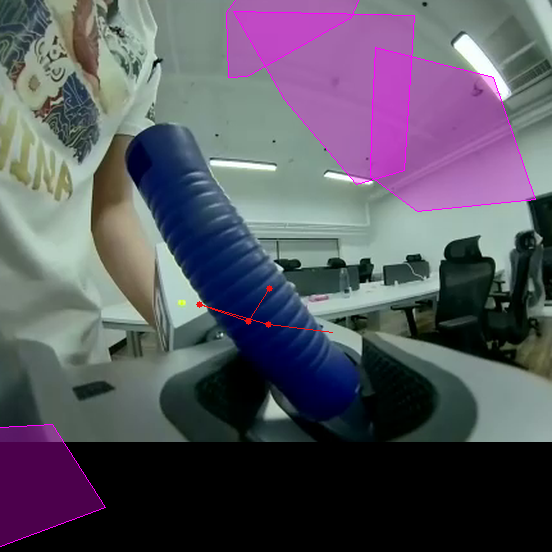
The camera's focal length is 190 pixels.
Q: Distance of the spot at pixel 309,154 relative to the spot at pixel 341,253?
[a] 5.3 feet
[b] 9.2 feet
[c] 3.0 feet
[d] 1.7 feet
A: [b] 9.2 feet
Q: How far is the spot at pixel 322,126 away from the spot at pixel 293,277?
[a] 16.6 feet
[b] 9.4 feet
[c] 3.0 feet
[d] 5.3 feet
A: [b] 9.4 feet
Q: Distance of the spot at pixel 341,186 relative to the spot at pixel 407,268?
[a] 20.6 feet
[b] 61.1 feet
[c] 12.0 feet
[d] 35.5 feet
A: [c] 12.0 feet
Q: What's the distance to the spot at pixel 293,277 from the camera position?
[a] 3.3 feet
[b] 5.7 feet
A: [b] 5.7 feet
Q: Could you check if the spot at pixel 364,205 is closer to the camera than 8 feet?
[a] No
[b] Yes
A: [a] No
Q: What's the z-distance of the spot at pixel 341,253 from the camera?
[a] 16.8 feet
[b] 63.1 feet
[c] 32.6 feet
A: [a] 16.8 feet
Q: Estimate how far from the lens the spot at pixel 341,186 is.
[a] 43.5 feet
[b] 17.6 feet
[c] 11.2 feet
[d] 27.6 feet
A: [b] 17.6 feet
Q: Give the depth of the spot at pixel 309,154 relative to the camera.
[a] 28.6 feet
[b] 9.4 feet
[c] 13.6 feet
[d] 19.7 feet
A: [c] 13.6 feet
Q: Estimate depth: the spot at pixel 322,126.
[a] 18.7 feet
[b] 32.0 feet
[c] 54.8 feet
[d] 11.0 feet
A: [d] 11.0 feet
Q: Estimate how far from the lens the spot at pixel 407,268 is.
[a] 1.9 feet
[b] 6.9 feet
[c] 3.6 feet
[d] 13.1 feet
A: [b] 6.9 feet
